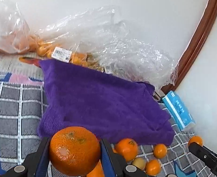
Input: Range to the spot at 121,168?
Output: 76 mm
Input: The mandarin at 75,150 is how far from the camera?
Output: 91 mm
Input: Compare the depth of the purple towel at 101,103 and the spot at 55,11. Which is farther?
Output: The spot at 55,11
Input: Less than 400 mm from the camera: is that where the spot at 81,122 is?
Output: Yes
